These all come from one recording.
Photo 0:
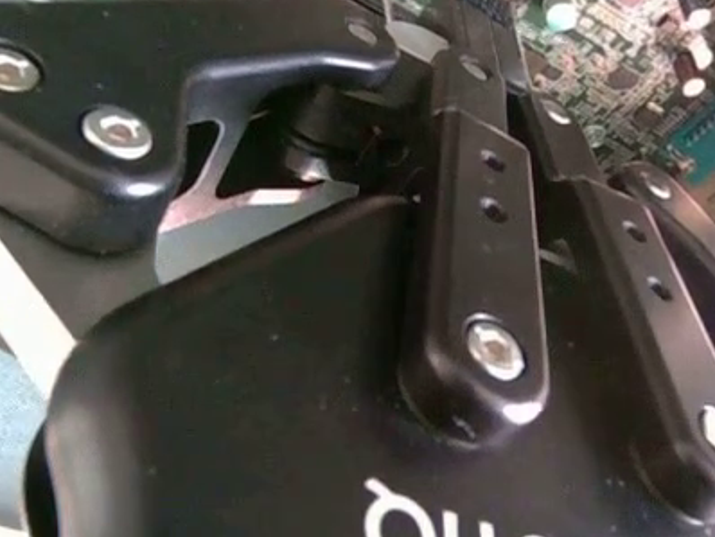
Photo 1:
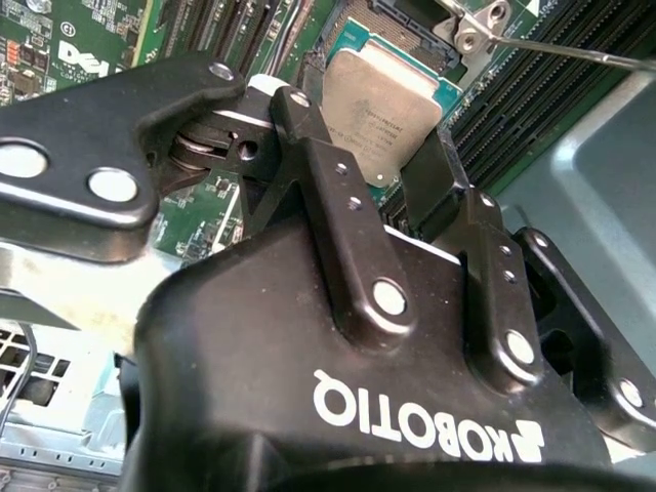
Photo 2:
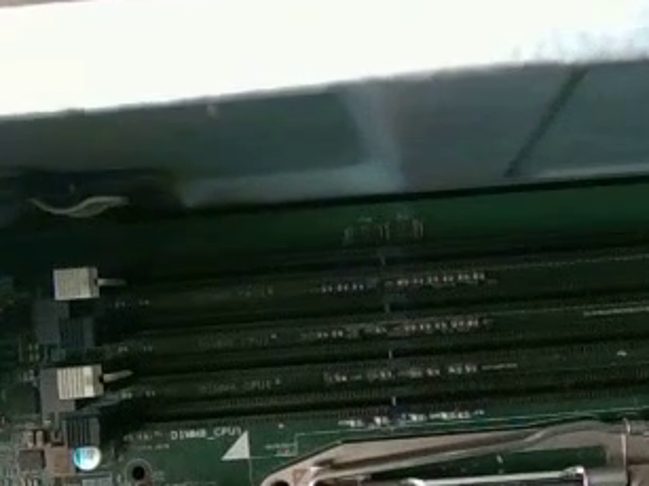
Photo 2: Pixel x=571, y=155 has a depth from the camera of 14.9 centimeters.
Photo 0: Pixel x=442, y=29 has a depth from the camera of 15.4 centimeters.
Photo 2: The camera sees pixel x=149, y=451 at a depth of 19.1 centimeters.
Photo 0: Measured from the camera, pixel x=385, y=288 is 8.7 centimeters away.
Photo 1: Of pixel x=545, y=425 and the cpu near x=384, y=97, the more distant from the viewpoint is the cpu near x=384, y=97.
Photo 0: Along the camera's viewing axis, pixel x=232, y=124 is 11.4 centimeters out.
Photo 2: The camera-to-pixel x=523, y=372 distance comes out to 17.8 centimeters.
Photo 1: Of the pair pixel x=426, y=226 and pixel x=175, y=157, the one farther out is pixel x=426, y=226.
